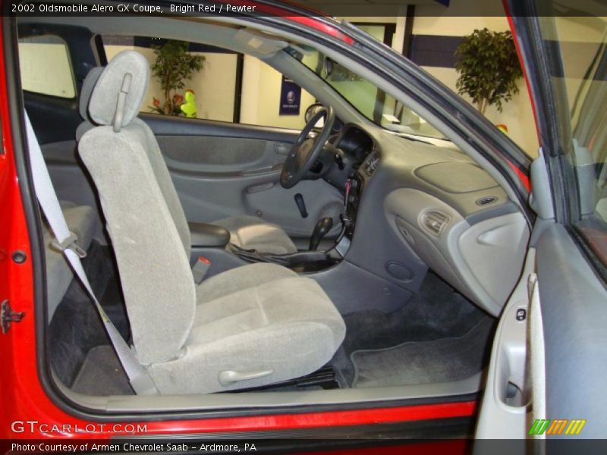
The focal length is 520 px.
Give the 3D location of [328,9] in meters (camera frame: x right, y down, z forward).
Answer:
(0.42, -3.75, 9.02)

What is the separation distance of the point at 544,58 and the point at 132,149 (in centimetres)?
97

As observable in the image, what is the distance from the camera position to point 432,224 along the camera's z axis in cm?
184

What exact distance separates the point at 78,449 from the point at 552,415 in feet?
3.72

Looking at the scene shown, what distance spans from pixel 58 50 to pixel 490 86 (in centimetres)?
506

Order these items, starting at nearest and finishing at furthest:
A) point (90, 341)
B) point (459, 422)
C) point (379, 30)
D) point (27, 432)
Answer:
point (27, 432) < point (459, 422) < point (90, 341) < point (379, 30)

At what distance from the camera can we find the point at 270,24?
134 cm

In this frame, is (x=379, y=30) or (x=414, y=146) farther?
(x=379, y=30)

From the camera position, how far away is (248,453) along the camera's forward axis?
1.41 metres

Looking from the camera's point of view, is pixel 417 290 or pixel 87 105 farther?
pixel 417 290

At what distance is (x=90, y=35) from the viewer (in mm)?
2535

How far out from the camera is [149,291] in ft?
4.36

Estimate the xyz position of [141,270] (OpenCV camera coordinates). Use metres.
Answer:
(-0.41, 0.11, 1.31)

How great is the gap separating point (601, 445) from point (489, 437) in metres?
0.35

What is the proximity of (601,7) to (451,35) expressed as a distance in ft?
21.3

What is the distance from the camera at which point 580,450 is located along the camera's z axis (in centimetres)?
72

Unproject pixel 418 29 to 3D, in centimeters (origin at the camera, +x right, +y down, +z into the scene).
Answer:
(164, -284, 750)

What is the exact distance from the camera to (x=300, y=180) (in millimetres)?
2738

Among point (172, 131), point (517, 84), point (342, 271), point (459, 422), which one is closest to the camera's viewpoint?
point (459, 422)

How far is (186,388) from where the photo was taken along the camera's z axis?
1451 millimetres

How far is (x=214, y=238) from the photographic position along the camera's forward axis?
2.15m

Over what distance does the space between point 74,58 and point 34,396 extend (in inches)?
72.0

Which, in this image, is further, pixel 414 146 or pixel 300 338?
pixel 414 146
